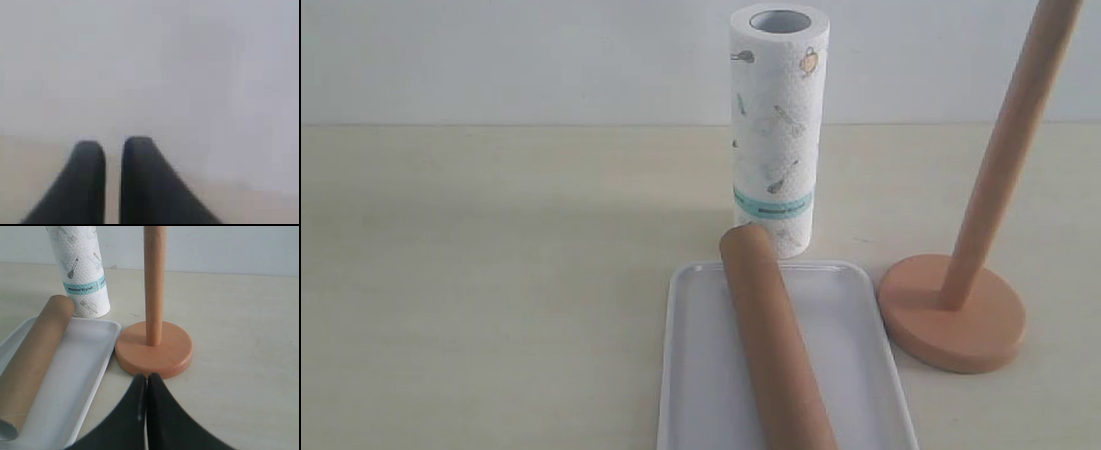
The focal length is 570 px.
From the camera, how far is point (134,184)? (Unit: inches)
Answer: 3.8 inches.
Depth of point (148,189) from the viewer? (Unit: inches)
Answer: 3.7 inches.
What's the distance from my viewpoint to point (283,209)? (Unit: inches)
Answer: 30.6 inches.
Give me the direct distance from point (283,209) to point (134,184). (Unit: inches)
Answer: 28.0 inches.
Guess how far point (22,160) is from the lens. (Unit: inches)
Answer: 26.7 inches.
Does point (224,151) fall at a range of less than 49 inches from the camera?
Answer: Yes.
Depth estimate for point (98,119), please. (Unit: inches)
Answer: 28.0 inches.
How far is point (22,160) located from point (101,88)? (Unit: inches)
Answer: 5.0 inches.
